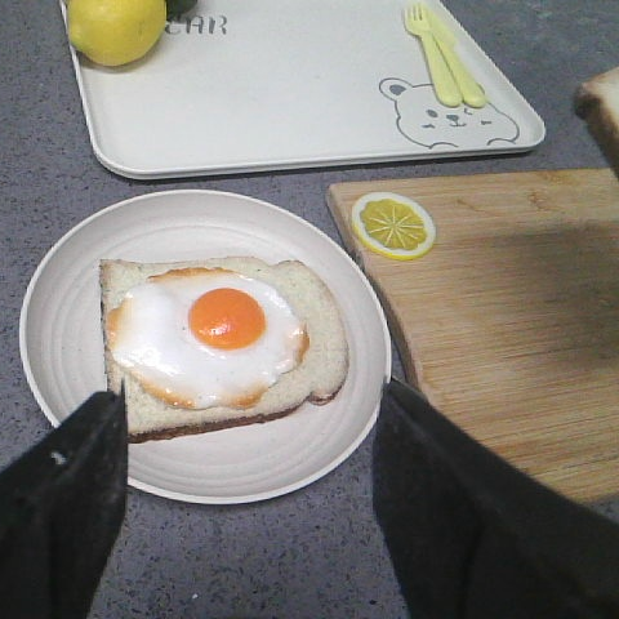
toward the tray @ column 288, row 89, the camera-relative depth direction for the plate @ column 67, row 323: farther
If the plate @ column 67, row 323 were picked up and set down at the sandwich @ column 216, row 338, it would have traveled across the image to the right.
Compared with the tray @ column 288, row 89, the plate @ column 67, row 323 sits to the left in the photo.
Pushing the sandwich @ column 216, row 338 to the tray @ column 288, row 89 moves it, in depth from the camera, farther
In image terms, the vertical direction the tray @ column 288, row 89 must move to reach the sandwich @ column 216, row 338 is down.
